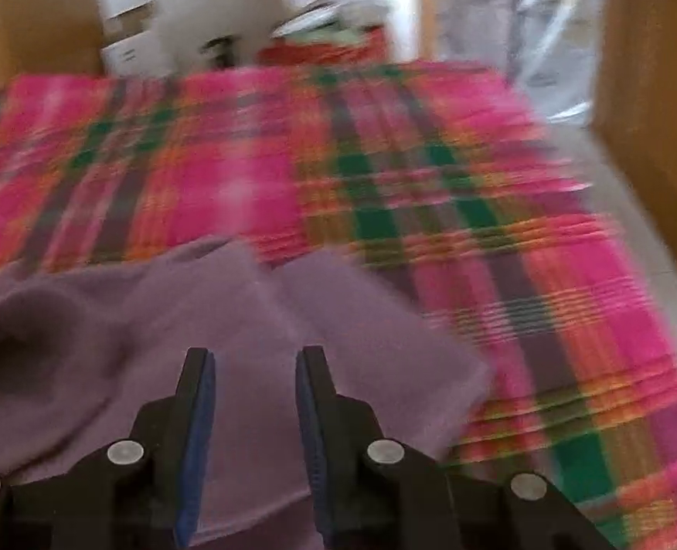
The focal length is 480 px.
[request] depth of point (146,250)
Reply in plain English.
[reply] The camera's distance to point (146,250) comes out to 32.5 cm.
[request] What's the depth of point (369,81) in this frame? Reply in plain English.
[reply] Point (369,81) is at a depth of 51.6 cm.
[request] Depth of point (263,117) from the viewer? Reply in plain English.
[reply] The camera's distance to point (263,117) comes out to 46.5 cm.
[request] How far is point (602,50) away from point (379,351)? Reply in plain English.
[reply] The distance of point (602,50) from point (379,351) is about 190.5 cm.
